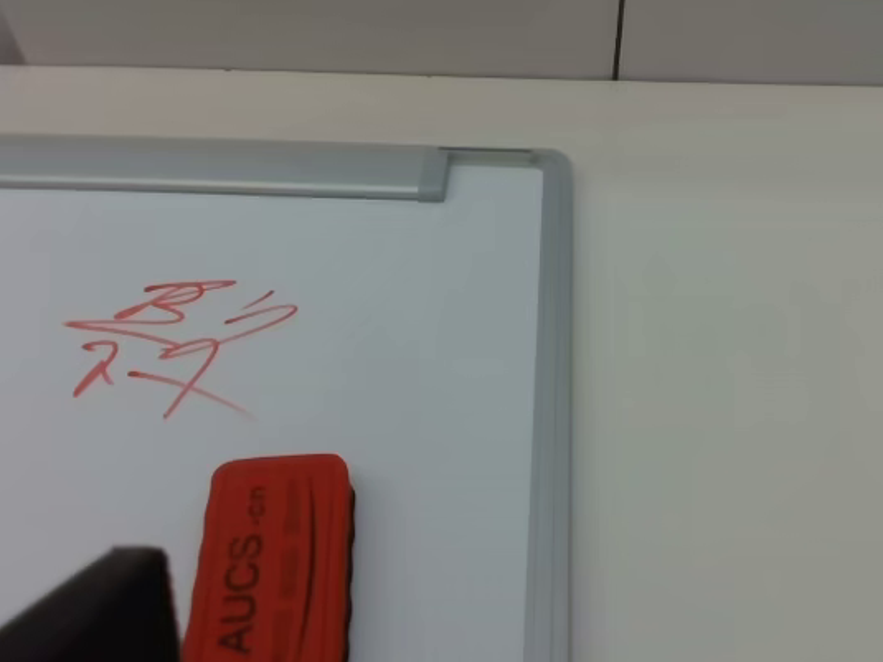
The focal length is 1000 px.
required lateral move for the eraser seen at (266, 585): left
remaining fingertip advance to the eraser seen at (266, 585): 9 in
